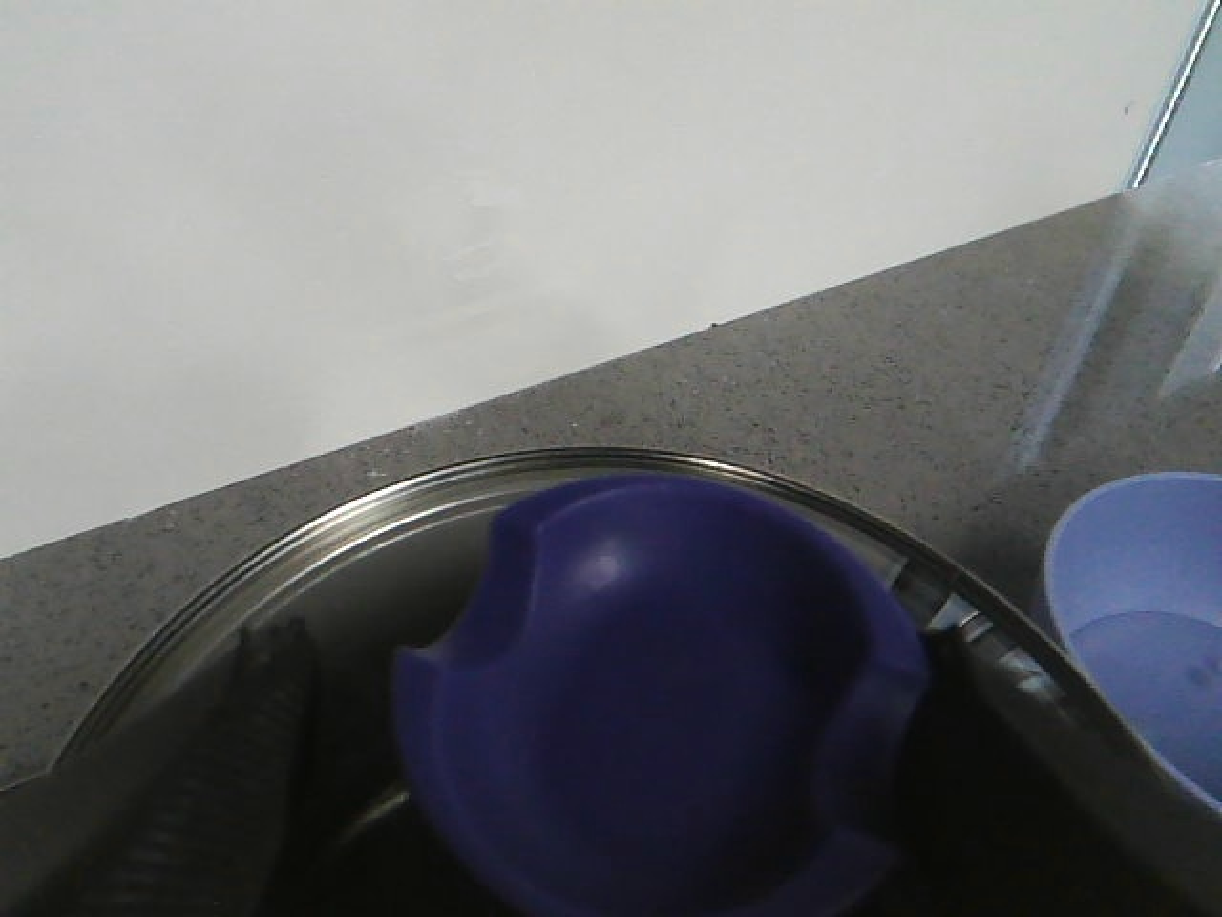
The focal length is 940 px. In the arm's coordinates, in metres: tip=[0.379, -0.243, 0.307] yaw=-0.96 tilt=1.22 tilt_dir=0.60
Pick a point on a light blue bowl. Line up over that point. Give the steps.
Light blue bowl: pixel (1131, 597)
Where the gripper would land: (608, 688)
Gap right in the image ≈ 0.197 m
Gap up in the image ≈ 0.149 m
Image right, in the arm's axes = (cos(yaw), sin(yaw)) = (cos(-0.96), sin(-0.96)) = (0.574, -0.819)
Image up, in the arm's axes = (-sin(yaw), cos(yaw)) = (0.819, 0.574)
Move = gap right * image right + gap up * image up = 0.197 * (0.574, -0.819) + 0.149 * (0.819, 0.574) = (0.235, -0.076) m
Goal = tip + move = (0.379, -0.243) + (0.235, -0.076) = (0.614, -0.319) m
Distance to move = sqrt(0.235^2 + (-0.076)^2) = 0.247 m
Already lined up (within 0.02 m)? 0.247 >= 0.02, so no
